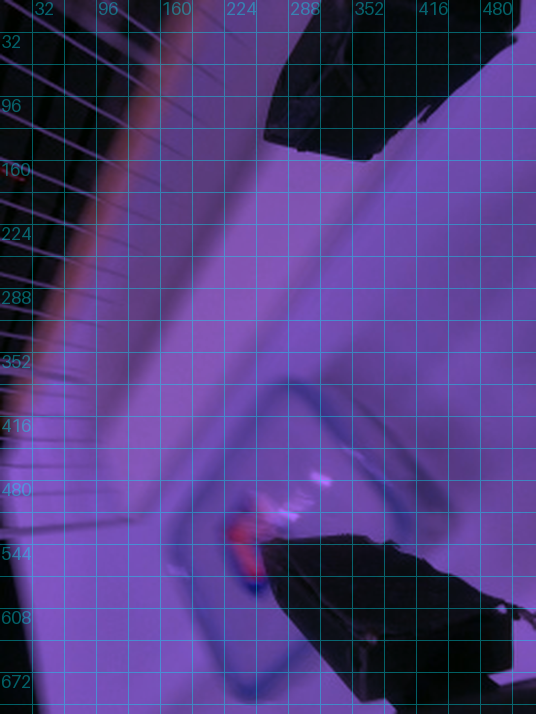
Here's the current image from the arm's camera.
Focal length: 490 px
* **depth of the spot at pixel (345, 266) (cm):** 25
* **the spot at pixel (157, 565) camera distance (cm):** 33
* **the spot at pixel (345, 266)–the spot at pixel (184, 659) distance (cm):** 26
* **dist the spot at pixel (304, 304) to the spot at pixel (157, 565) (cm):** 21
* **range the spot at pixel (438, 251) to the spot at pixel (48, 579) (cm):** 46
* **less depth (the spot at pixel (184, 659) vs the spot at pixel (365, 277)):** spot at pixel (365, 277)
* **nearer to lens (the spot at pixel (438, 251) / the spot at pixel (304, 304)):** spot at pixel (438, 251)
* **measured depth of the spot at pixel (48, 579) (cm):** 45
